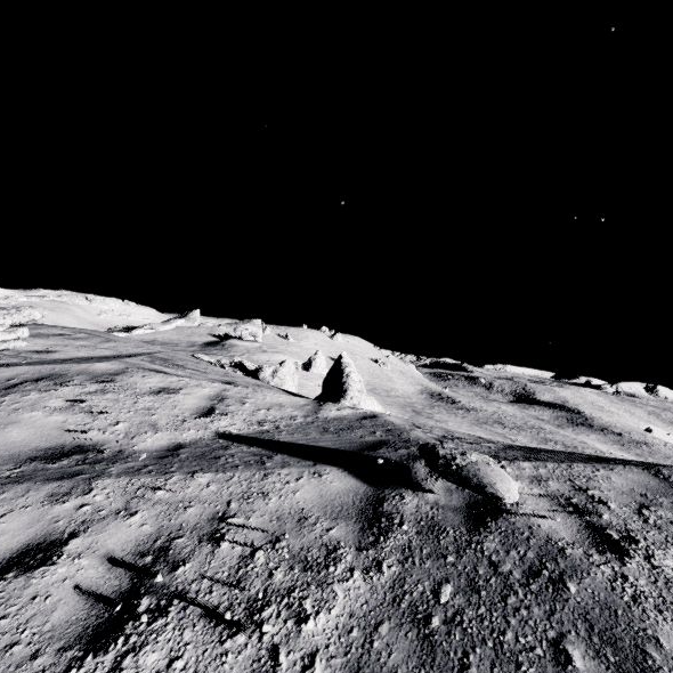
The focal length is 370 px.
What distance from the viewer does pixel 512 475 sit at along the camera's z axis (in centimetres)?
456

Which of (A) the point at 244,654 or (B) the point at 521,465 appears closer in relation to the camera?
(A) the point at 244,654

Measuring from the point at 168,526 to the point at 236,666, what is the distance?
146cm

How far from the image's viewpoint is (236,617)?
261cm

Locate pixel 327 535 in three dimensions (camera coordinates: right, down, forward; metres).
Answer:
(-0.08, 1.89, 3.42)

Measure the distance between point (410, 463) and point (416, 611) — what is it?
79.6 inches

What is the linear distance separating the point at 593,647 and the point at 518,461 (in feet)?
9.33

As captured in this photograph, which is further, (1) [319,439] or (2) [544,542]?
(1) [319,439]

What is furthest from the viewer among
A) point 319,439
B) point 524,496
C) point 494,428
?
point 494,428

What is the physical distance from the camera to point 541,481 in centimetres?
447

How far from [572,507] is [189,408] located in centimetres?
582

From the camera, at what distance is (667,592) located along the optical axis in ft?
9.26

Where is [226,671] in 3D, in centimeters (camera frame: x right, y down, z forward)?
(-70, 214, 228)

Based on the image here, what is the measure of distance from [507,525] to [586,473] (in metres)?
2.13

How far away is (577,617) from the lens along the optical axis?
8.49 ft

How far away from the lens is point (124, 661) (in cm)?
229

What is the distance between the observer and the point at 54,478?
397 centimetres

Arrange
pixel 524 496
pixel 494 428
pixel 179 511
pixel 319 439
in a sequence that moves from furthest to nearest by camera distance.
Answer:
pixel 494 428
pixel 319 439
pixel 524 496
pixel 179 511

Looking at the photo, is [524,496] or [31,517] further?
[524,496]

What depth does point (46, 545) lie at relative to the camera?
3067 mm

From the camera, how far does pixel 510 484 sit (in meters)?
3.72

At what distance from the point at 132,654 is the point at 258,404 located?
516 cm

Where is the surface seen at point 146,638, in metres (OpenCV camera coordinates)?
(-1.29, 2.06, 2.43)
